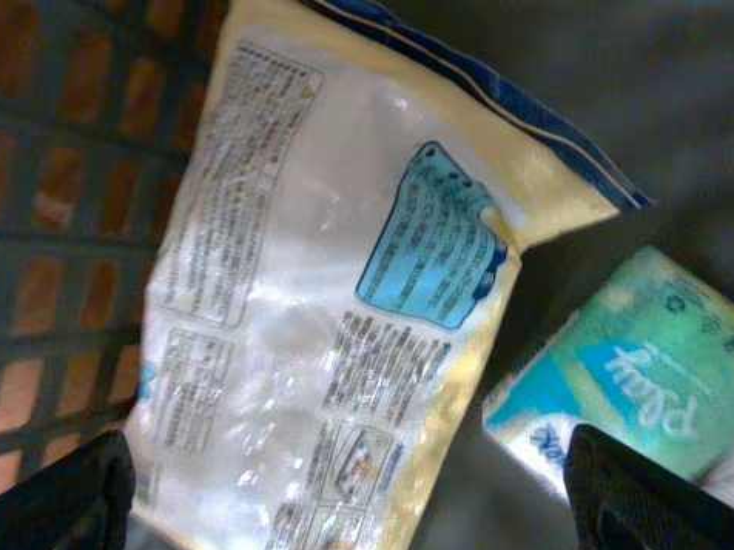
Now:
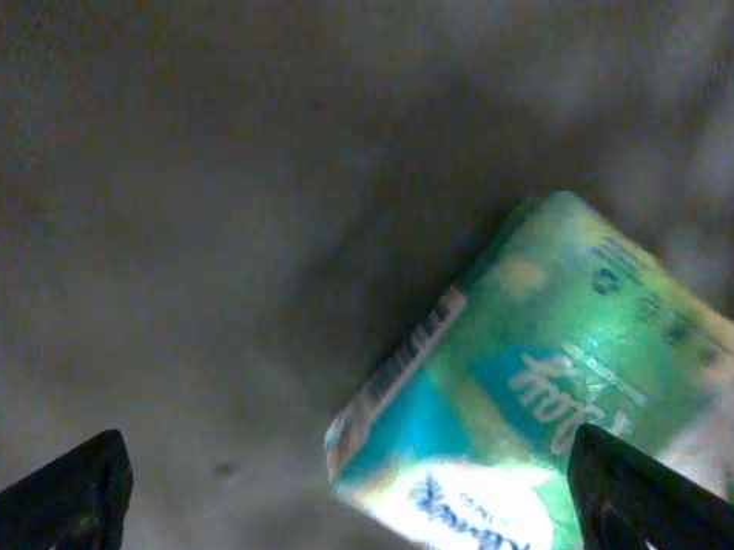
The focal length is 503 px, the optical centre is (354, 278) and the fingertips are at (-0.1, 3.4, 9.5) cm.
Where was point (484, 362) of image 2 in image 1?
[588, 351]
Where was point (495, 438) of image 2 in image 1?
[596, 404]
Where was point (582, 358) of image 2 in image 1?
[659, 354]
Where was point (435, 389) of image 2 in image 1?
[555, 366]
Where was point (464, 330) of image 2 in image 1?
[577, 329]
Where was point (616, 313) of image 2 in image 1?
[684, 325]
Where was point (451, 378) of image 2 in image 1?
[566, 359]
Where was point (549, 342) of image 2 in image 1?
[635, 341]
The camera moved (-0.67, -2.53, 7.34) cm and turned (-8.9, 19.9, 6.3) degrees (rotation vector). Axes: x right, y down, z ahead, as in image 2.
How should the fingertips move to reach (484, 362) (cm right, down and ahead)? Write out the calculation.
In image 1: (588, 351)
Lens distortion: small
With the camera's turn undone = (588, 351) rotated by (8.9, -19.9, -6.3) degrees = (399, 254)
Disparity in y = 254 - 362 = -108 px
Pixels from centre = 254 - 278 = -24 px
Depth = (focal length * move down - pixels from centre * move ahead) / disparity = (503 * (-2.53) - (-24) * 7.34) / (-108) = (-1272.59 - (-176.16)) / (-108) = -1096.43 / (-108) = 10.2 cm
Right of the camera = (x - centre x) * depth / focal length = (484 - 354) * 10.2 / 503 = 2.6 cm
Down from the camera = (y - centre y) * depth / focal length = (362 - 278) * 10.2 / 503 = 1.7 cm
From the fingertips = (right, down, depth) - fingertips = (2.6, 1.7, 10.2) - (-0.1, 3.4, 9.5) = (2.7, -1.7, 0.7) cm
Between the fingers? maybe
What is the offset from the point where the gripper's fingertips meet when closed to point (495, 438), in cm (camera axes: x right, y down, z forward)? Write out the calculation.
In image 1: (596, 404)
Lens distortion: small
With the camera's turn undone = (596, 404) rotated by (8.9, -19.9, -6.3) degrees = (409, 300)
Disparity in y = 300 - 438 = -138 px
Pixels from centre = 300 - 278 = 22 px
Depth = (focal length * move down - pixels from centre * move ahead) / disparity = (503 * (-2.53) - 22 * 7.34) / (-138) = (-1272.59 - 161.48) / (-138) = -1434.07 / (-138) = 10.4 cm
Right of the camera = (x - centre x) * depth / focal length = (495 - 354) * 10.4 / 503 = 2.9 cm
Down from the camera = (y - centre y) * depth / focal length = (438 - 278) * 10.4 / 503 = 3.3 cm
From the fingertips = (right, down, depth) - fingertips = (2.9, 3.3, 10.4) - (-0.1, 3.4, 9.5) = (3.0, -0.1, 0.9) cm
Between the fingers? maybe
